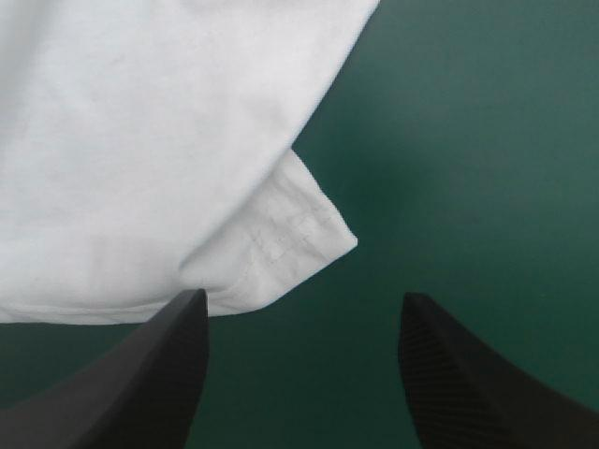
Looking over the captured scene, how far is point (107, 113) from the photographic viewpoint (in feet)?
0.594

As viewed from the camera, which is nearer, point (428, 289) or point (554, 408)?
point (554, 408)

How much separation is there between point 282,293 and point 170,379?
10.1 centimetres

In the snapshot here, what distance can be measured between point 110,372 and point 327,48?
0.445ft

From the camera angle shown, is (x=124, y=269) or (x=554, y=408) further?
(x=124, y=269)

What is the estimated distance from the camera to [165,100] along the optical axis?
0.180 metres

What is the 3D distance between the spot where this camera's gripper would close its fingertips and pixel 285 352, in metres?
0.091

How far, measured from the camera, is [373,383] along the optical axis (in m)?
0.208

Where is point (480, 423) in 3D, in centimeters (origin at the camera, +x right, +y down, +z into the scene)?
(2.9, 3.5, 7.3)

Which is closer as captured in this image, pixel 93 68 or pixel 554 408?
pixel 554 408

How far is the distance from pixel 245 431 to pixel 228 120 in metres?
0.144

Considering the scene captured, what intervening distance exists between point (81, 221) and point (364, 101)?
125 millimetres

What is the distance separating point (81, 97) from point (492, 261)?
6.94 inches

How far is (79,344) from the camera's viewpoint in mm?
206

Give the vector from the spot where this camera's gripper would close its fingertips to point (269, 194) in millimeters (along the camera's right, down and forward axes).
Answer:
(-13, -36, 65)

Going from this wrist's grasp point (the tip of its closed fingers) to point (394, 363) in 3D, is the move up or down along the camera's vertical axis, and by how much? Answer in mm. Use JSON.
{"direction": "down", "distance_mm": 39}

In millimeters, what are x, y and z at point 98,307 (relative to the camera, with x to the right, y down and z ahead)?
(-84, 44, 196)

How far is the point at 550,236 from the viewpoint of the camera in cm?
18.7

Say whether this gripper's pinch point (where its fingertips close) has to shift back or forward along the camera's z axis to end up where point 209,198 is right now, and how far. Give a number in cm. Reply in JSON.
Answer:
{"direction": "forward", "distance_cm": 6.4}

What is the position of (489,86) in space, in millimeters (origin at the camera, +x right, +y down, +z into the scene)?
(72, -44, 176)

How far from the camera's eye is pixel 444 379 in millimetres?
90

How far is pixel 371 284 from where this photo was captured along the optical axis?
197 mm

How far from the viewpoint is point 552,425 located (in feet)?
0.214

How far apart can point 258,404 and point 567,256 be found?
0.484 feet

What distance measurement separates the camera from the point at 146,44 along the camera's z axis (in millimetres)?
175
